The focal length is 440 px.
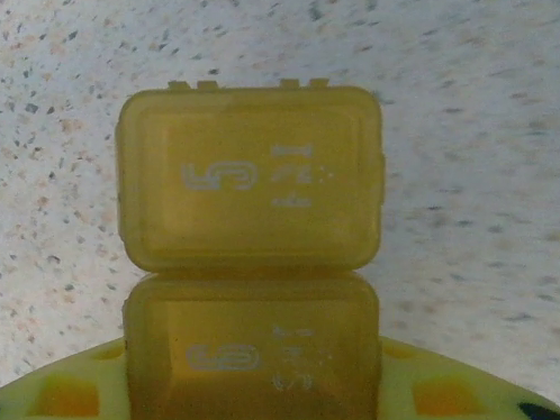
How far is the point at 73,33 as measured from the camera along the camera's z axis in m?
0.141

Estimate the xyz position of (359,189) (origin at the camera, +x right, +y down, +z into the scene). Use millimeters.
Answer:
(12, -3, 71)

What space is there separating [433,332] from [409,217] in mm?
31

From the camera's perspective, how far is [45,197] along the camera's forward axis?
13.9 cm

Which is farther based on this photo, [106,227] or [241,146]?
[106,227]

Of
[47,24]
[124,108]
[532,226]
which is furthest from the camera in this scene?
[47,24]

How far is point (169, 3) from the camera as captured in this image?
137 millimetres

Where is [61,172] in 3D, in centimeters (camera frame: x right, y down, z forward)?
(-7.1, -1.2, 13.8)

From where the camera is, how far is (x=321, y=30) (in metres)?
0.128

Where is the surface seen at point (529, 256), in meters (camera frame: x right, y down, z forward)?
(0.063, 0.012, 0.116)

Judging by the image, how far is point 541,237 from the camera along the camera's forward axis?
0.116 metres

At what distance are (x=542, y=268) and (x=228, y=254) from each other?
0.087m

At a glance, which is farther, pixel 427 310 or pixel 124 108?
pixel 427 310

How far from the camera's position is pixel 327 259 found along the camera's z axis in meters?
0.072

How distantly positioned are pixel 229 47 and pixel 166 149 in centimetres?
7.6

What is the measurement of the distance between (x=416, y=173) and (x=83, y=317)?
0.108 metres

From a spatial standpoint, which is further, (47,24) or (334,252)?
(47,24)

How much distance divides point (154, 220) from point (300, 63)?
7.9cm

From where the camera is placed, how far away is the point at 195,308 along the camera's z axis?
7.0 centimetres

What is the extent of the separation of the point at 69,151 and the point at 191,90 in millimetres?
88

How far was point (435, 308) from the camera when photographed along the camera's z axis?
118mm

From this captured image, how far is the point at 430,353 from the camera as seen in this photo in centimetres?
8.3

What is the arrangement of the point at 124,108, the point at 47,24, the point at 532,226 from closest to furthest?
the point at 124,108, the point at 532,226, the point at 47,24
